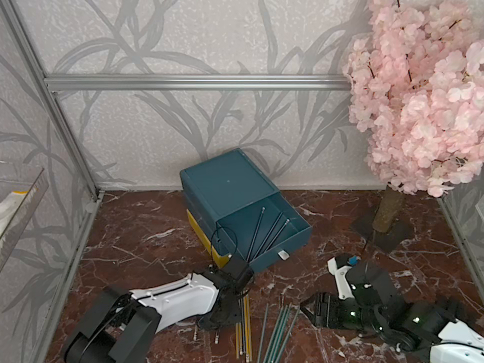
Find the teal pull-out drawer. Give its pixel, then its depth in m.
(261, 232), 0.925 m
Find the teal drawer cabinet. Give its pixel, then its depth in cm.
(217, 187), 93.5 cm
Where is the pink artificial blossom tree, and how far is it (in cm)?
(435, 97), 62.2 cm
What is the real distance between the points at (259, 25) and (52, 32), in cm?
49.3
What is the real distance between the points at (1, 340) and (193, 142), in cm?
70.8
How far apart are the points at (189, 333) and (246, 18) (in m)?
0.770
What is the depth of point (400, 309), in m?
0.608
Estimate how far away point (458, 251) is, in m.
1.091
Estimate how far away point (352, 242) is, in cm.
110.2
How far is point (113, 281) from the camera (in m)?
1.009
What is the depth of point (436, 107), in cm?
62.9
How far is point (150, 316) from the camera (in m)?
0.487
